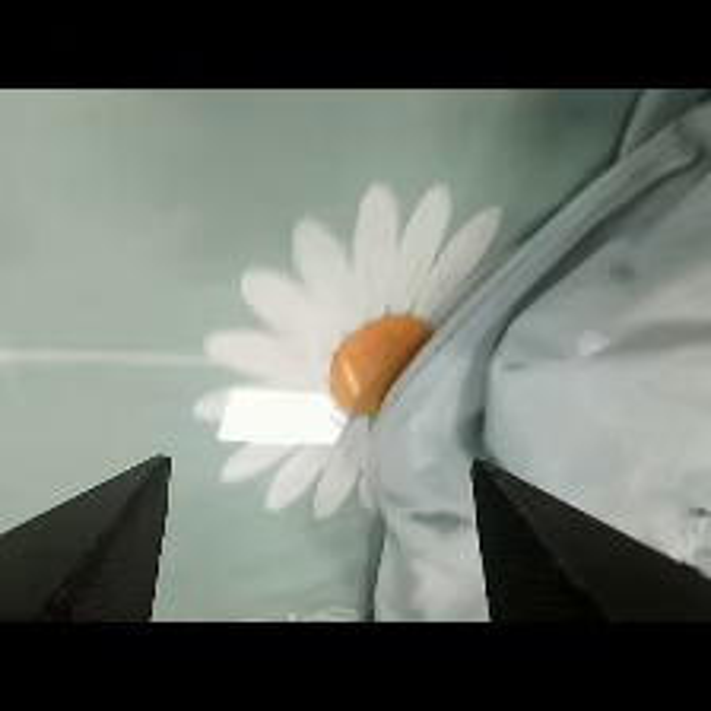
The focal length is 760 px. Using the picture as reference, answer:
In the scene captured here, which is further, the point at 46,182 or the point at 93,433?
the point at 93,433

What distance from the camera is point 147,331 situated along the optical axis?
0.687 ft

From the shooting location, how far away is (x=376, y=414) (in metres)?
0.26

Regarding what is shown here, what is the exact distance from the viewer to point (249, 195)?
0.668ft

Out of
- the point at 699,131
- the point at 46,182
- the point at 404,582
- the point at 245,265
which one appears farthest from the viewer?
the point at 404,582

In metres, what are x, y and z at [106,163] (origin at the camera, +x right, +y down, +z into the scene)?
(-0.054, -0.050, 0.185)

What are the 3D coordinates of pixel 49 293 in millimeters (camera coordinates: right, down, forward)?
(-71, -19, 193)

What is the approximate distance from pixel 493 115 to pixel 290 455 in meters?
0.12

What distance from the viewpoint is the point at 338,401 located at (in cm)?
25.0

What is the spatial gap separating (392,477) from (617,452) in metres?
0.11

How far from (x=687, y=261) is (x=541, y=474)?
100mm

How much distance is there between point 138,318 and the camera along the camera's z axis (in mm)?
206

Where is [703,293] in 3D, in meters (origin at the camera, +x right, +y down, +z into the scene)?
(0.147, -0.029, 0.302)

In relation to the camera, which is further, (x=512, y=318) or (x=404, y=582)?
(x=404, y=582)

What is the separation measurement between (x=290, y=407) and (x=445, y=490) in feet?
0.28

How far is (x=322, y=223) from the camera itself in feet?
0.71

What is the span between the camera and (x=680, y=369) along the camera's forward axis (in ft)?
1.05

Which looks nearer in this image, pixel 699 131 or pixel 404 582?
pixel 699 131

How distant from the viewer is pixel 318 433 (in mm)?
253

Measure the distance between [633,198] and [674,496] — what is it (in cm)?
17.0

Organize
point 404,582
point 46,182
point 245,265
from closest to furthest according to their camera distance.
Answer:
point 46,182, point 245,265, point 404,582

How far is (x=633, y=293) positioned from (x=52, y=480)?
0.697 ft

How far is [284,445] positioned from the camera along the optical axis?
0.817ft
